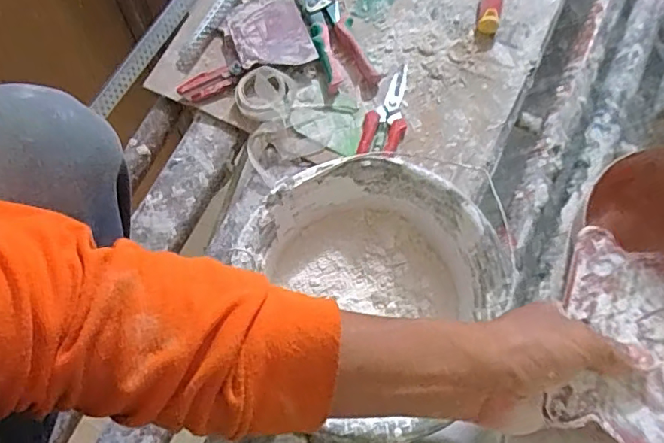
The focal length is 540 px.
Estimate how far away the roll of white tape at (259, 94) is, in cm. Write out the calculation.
Endpoints: (234, 90), (291, 90)
True span ≈ 7.5 cm
Apparent span = 291 - 234 = 57 px
Depth = focal length × true span / apparent span = 540 × 7.5 / 57 = 71.1 cm
